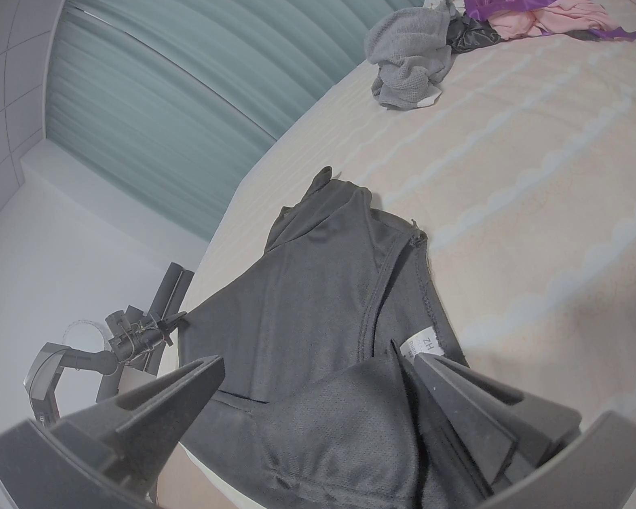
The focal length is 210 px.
In this image, the depth of the point at [411, 302] is roughly 138 mm.
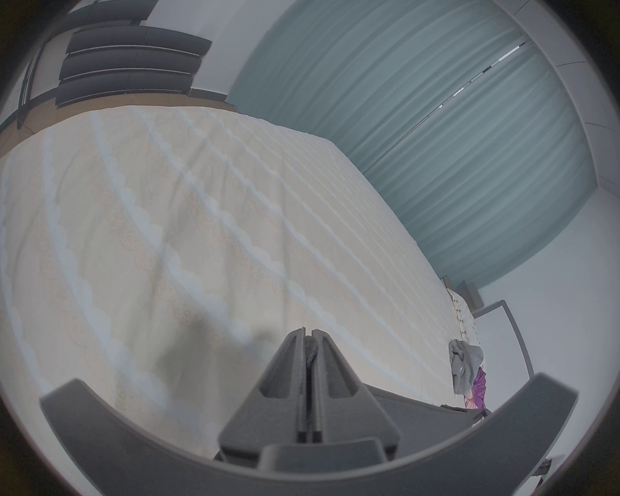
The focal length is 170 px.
In this image, the depth of the point at [253, 182] is roughly 242 mm.
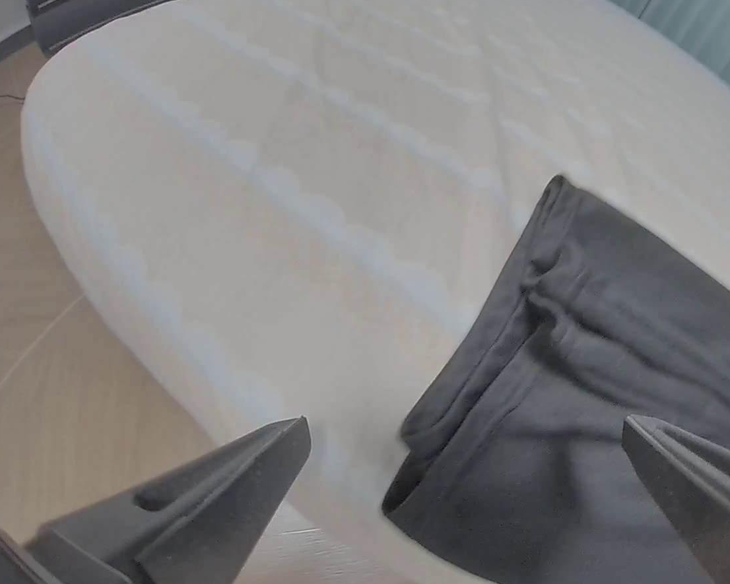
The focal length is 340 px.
In this image, the depth of the point at [320, 359] is roughly 132 mm.
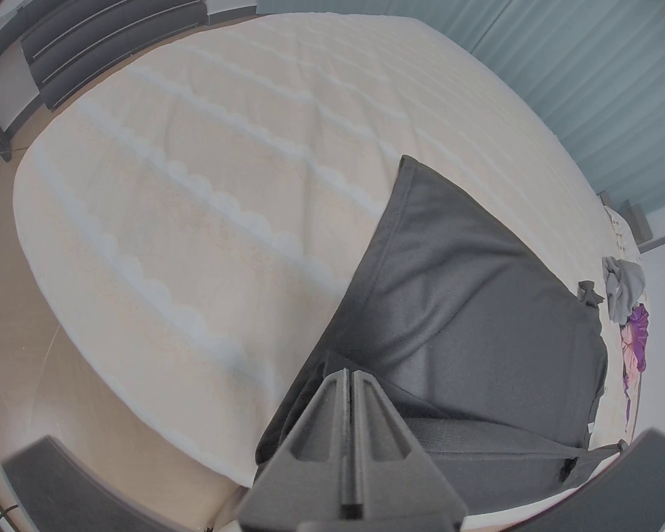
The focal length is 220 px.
In this image, the depth of the point at [446, 200] is roughly 203 mm.
